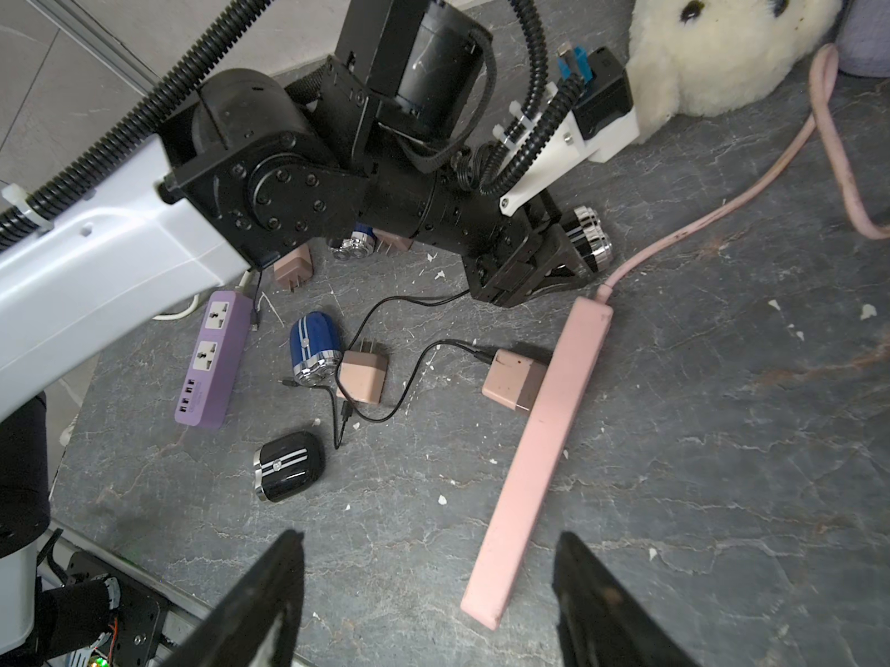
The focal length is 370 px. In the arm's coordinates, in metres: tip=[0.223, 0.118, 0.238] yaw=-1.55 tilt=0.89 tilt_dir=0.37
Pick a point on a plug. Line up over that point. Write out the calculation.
Plug: pixel (517, 373)
Going straight down, the gripper lands at: (542, 507)
Offset right in the picture ≈ -0.012 m
Offset up in the picture ≈ 0.092 m
Picture right, in the arm's axes = (cos(yaw), sin(yaw)) = (cos(-1.55), sin(-1.55)) = (0.021, -1.000)
Picture up, in the arm's axes = (-sin(yaw), cos(yaw)) = (1.000, 0.021)
Move = offset right × picture right + offset up × picture up = -0.012 × (0.021, -1.000) + 0.092 × (1.000, 0.021) = (0.092, 0.014) m
New position = tip + move = (0.223, 0.118) + (0.092, 0.014) = (0.315, 0.132) m
Distance to move = √(0.092² + 0.014²) = 0.093 m
Lined up before the move (within 0.02 m)? 0.093 ≥ 0.02, so no
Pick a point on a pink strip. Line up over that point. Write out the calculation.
Pink strip: pixel (483, 603)
Going straight down, the gripper lands at: (542, 507)
Offset right in the picture ≈ -0.043 m
Offset up in the picture ≈ -0.057 m
Picture right, in the arm's axes = (cos(yaw), sin(yaw)) = (cos(-1.55), sin(-1.55)) = (0.021, -1.000)
Picture up, in the arm's axes = (-sin(yaw), cos(yaw)) = (1.000, 0.021)
Move = offset right × picture right + offset up × picture up = -0.043 × (0.021, -1.000) + (-0.057) × (1.000, 0.021) = (-0.058, 0.042) m
New position = tip + move = (0.223, 0.118) + (-0.058, 0.042) = (0.165, 0.160) m
Distance to move = √((-0.058)² + 0.042²) = 0.072 m
Lined up before the move (within 0.02 m)? 0.072 ≥ 0.02, so no
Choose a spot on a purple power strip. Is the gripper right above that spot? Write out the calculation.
Purple power strip: pixel (224, 329)
Going straight down, the gripper lands at: (542, 507)
Offset right in the picture ≈ -0.359 m
Offset up in the picture ≈ 0.175 m
Picture right, in the arm's axes = (cos(yaw), sin(yaw)) = (cos(-1.55), sin(-1.55)) = (0.021, -1.000)
Picture up, in the arm's axes = (-sin(yaw), cos(yaw)) = (1.000, 0.021)
Move = offset right × picture right + offset up × picture up = -0.359 × (0.021, -1.000) + 0.175 × (1.000, 0.021) = (0.167, 0.363) m
New position = tip + move = (0.223, 0.118) + (0.167, 0.363) = (0.390, 0.481) m
Distance to move = √(0.167² + 0.363²) = 0.400 m
Lined up (within 0.02 m)? 0.400 ≥ 0.02, so no
